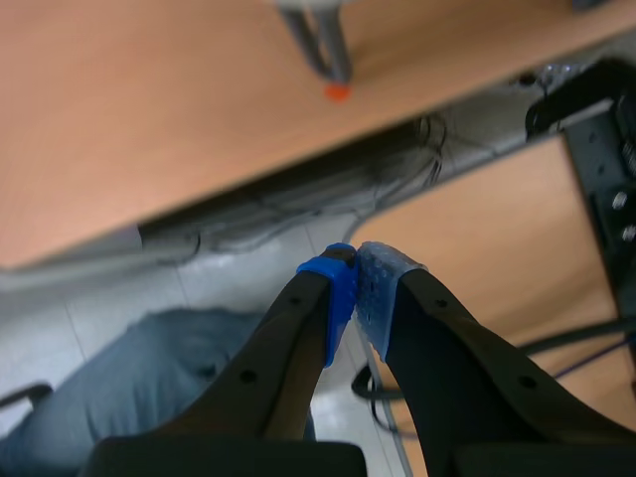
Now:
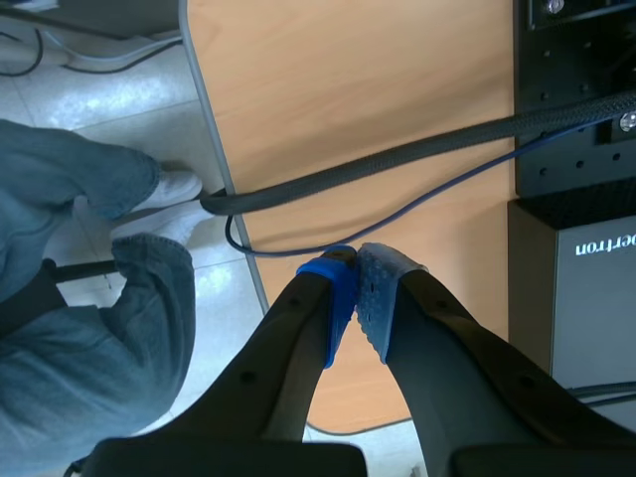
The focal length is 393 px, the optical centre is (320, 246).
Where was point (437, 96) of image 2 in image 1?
[542, 300]
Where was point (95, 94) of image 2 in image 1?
[232, 269]
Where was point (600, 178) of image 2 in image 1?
out of view
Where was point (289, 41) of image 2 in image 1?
hidden
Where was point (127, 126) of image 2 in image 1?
[255, 291]
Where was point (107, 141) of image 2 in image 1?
[239, 305]
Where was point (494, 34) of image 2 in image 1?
[582, 251]
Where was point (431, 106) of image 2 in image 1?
[538, 308]
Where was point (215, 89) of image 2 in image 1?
hidden
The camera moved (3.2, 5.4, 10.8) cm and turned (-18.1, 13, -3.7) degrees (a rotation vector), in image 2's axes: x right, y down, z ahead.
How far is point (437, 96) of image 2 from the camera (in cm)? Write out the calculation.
In image 1: (542, 300)
Lens distortion: small
Without the rotation = (542, 300) rotated by (18.1, -13, 3.7) degrees = (436, 185)
Parallax in y = 185 − 96 = 89 px
Pixels from centre = 185 − 246 = -61 px
Depth = (focal length × move down − pixels from centre × move ahead) ÷ parallax = (393 × 5.4 − (-61) × 10.8) ÷ 89 = (2122.2 − (-658.8)) ÷ 89 = 2781 ÷ 89 = 31.2 cm
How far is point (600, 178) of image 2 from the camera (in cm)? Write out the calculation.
In image 1: out of view, so can't triangulate
Depth ≈ 32.6 cm
